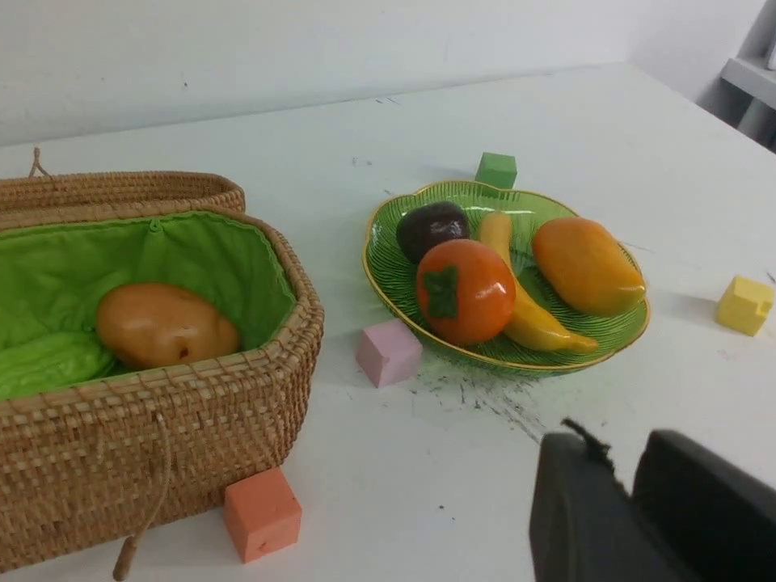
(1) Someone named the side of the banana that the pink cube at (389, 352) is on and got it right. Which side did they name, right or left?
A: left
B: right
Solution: A
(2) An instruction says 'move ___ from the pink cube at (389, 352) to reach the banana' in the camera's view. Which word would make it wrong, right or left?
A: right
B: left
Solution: B
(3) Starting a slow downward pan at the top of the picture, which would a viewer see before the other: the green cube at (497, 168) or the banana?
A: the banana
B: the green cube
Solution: B
